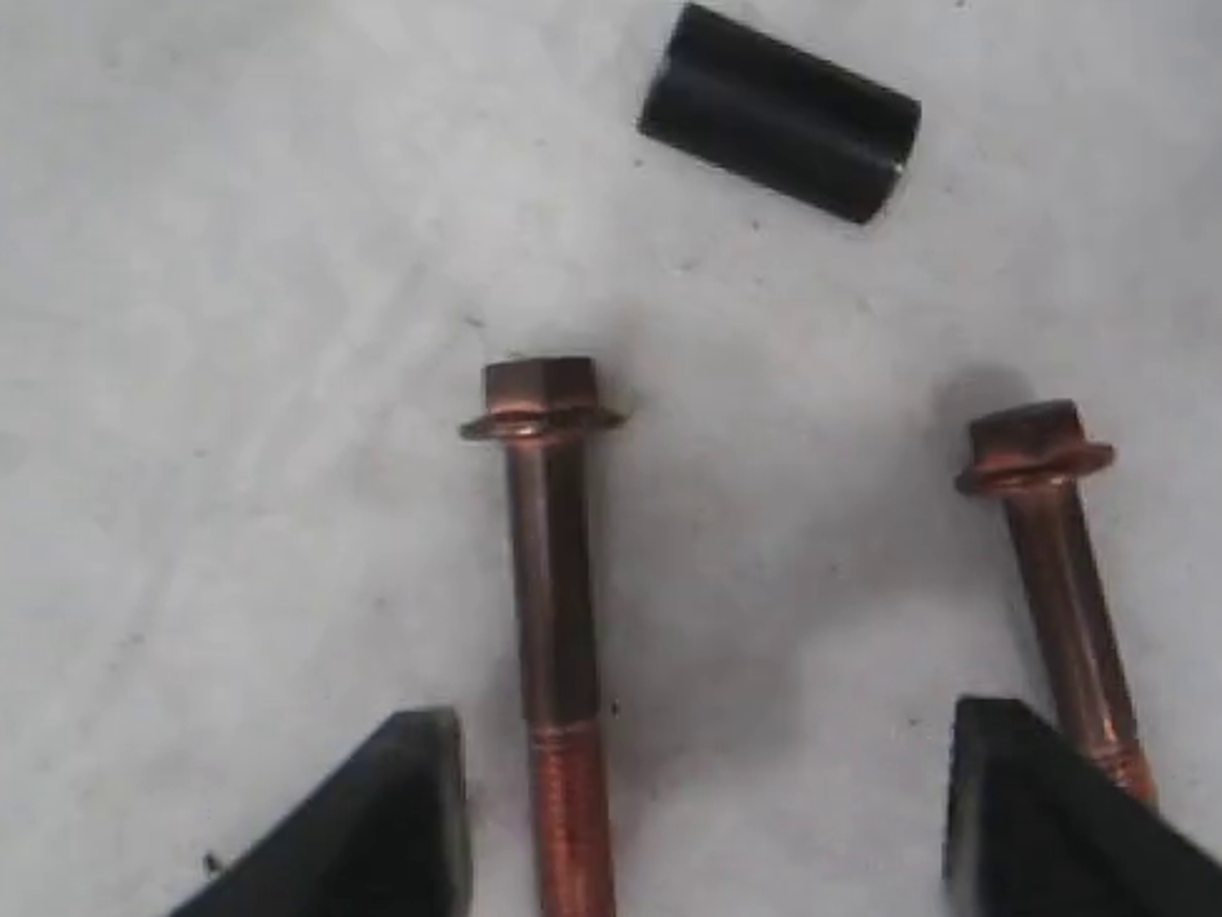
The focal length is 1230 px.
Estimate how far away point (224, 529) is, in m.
0.148
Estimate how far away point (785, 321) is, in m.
0.162
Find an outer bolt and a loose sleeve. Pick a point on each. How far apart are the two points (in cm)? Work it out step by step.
Outer bolt: pixel (1062, 587), depth ~ 15.5 cm
Loose sleeve: pixel (777, 111), depth ~ 15.4 cm
Offset across the image ~ 6.9 cm
Depth offset = 15.5 - 15.4 = 0.1 cm
Straight-line distance = sqrt(offset across the image**2 + depth offset**2) = sqrt(6.9**2 + 0.1**2) = 6.9 cm
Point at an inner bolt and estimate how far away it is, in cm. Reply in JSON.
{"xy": [552, 647], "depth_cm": 14.3}
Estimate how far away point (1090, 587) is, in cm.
15.6
